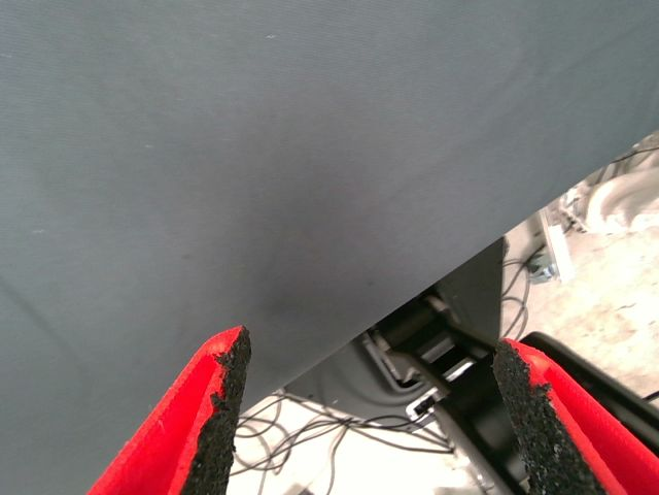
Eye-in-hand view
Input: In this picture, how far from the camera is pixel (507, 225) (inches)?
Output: ~9.0 in
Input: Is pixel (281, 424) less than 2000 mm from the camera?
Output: Yes
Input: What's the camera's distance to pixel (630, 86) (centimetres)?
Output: ~22.9 cm
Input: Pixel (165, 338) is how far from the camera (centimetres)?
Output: ~19.1 cm
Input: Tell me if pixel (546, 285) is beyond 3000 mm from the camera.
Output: No
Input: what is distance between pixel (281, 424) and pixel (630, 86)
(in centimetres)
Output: ~109.8 cm
